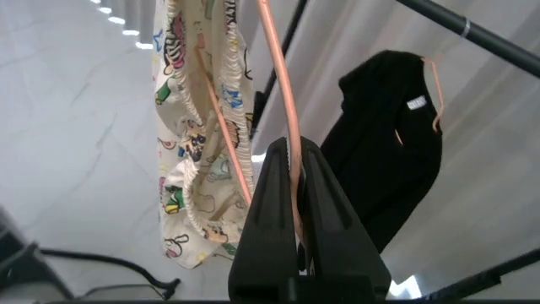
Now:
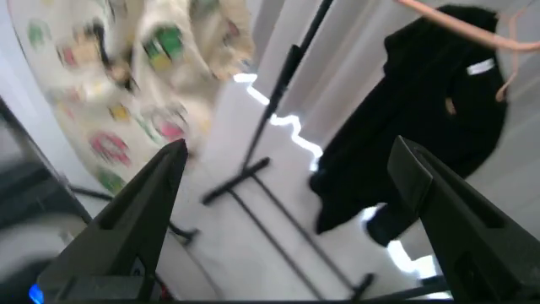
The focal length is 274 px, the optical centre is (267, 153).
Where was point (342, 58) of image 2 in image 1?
[307, 96]
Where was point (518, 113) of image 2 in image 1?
[465, 134]
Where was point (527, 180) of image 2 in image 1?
[485, 193]
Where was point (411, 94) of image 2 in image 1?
[366, 128]
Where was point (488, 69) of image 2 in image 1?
[424, 104]
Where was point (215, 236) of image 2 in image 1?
[199, 285]
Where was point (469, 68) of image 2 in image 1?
[409, 103]
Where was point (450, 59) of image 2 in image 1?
[394, 96]
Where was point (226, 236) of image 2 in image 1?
[210, 283]
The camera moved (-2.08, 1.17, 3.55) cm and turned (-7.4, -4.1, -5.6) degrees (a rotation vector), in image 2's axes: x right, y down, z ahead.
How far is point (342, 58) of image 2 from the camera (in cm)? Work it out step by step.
In image 1: (307, 96)
Lens distortion: small
Without the rotation = (307, 96) rotated by (7.4, 4.1, 5.6) degrees = (337, 62)
Parallax in x = 337 - 342 = -5 px, too small to triangulate
Estimated depth ≈ 123.8 cm
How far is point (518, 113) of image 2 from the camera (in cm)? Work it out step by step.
In image 1: (465, 134)
Lens distortion: too large to triangulate
Estimated depth ≈ 84.0 cm
